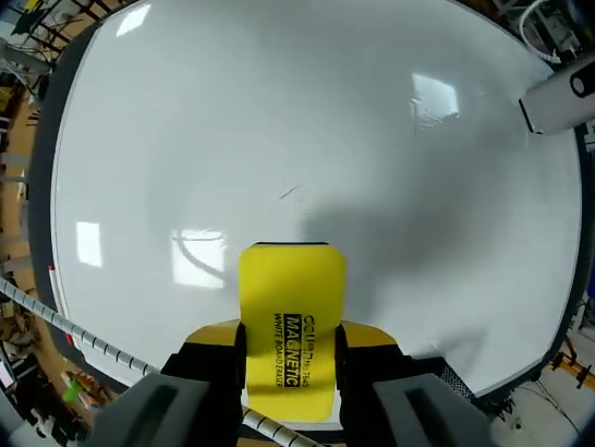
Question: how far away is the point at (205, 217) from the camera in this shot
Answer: 17.8 cm

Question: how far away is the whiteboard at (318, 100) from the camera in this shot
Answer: 16.9 cm

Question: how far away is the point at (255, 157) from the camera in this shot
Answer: 17.4 cm

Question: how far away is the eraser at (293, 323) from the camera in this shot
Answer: 9.4 cm

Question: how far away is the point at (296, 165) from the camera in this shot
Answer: 17.4 cm

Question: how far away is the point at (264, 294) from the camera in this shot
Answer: 9.4 cm

